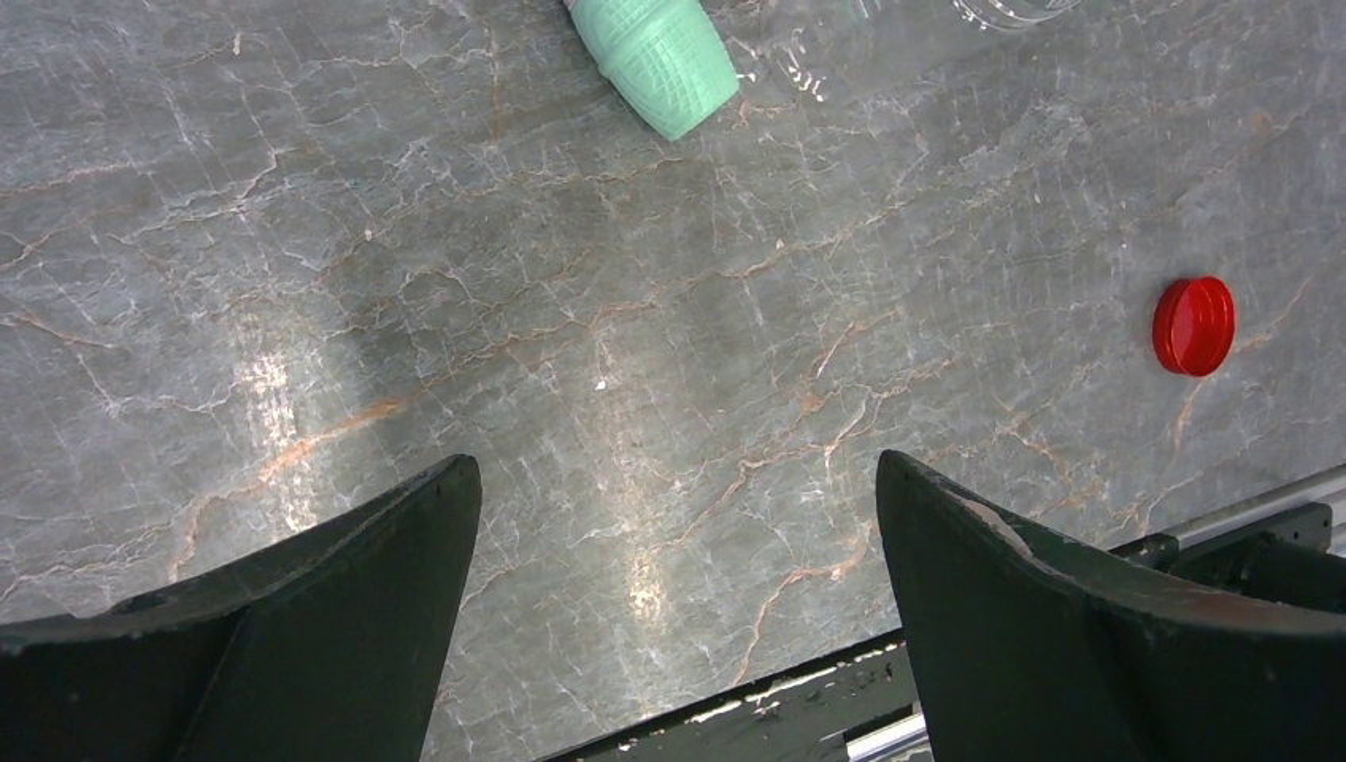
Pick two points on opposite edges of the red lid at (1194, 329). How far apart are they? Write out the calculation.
Real size ≈ 6.3 cm
Endpoints: (1194, 278), (1194, 377)
Size in pixels = 377 − 278 = 99 px
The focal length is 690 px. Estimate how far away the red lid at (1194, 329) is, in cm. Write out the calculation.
Distance = focal length × real size ÷ size in pixels = 690 × 6.3 ÷ 99 = 43.9 cm
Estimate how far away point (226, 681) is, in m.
0.07
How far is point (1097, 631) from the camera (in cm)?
7.0
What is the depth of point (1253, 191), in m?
0.46
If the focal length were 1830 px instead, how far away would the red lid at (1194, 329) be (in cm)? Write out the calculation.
Distance = focal length × real size ÷ size in pixels = 1830 × 6.3 ÷ 99 = 116.5 cm
